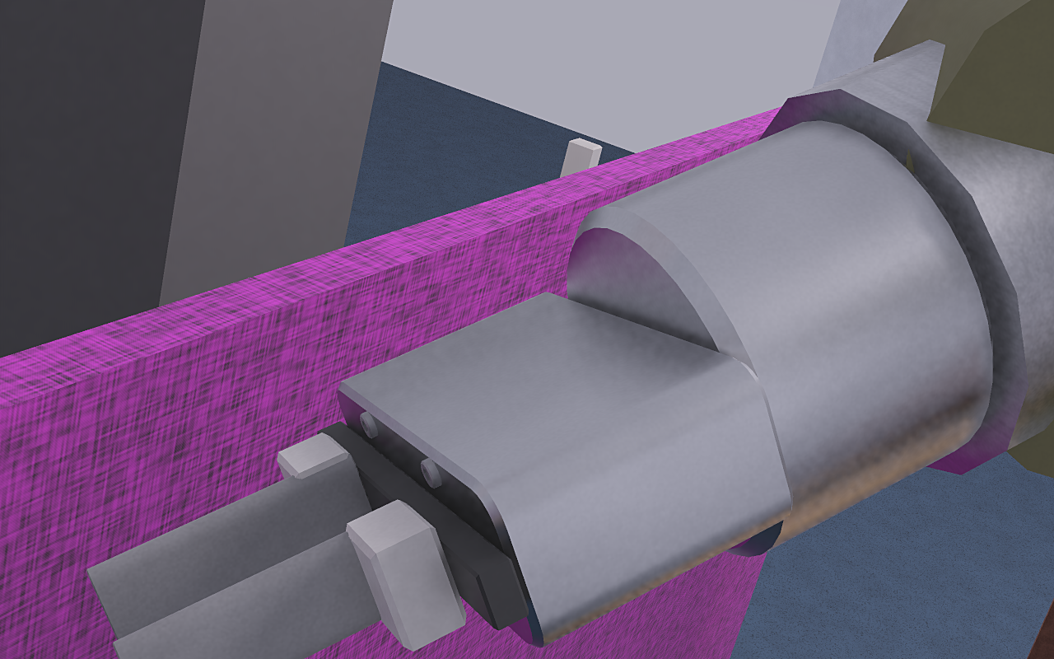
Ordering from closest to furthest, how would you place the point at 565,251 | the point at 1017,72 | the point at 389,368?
the point at 1017,72 → the point at 389,368 → the point at 565,251

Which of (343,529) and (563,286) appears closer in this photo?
(343,529)

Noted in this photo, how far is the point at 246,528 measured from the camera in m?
0.250

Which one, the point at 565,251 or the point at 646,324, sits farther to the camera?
the point at 565,251

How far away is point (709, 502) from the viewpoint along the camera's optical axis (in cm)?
22.0

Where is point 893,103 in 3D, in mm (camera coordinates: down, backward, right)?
(-41, -254, 67)

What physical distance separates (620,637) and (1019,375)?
794mm

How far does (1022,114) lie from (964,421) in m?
0.056

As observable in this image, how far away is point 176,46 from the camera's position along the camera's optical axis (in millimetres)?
1606

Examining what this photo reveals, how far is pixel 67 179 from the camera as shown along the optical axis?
172.9 centimetres

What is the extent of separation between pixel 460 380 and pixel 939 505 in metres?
3.032

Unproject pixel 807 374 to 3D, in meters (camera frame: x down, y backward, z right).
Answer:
(0.007, -0.232, 0.047)

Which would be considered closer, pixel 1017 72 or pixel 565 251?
pixel 1017 72

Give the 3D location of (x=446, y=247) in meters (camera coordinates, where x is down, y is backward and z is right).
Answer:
(-0.030, -0.509, -0.029)

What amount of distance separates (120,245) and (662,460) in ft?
5.226

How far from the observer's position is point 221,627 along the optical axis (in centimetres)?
21.5

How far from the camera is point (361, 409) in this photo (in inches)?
10.35

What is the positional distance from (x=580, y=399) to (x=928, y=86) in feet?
0.299

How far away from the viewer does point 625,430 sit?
0.215 meters

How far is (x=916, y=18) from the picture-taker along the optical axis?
323 millimetres

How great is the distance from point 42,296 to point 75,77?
295mm

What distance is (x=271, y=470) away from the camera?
1.493ft

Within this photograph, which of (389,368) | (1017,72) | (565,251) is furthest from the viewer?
(565,251)
